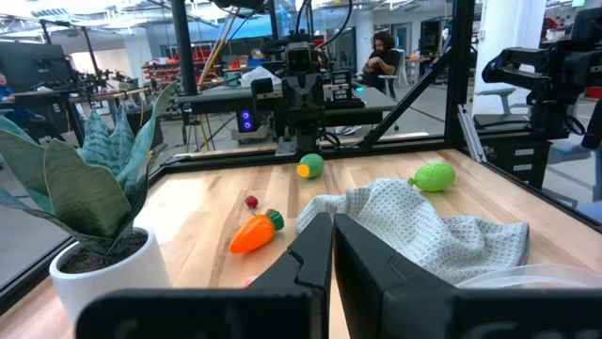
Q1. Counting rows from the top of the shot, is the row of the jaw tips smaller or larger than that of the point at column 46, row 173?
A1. larger

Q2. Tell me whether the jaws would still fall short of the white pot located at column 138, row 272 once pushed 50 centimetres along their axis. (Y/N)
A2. N

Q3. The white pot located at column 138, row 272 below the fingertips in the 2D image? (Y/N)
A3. Y

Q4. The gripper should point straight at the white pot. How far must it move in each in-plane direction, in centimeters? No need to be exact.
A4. 21 centimetres left / 18 centimetres down

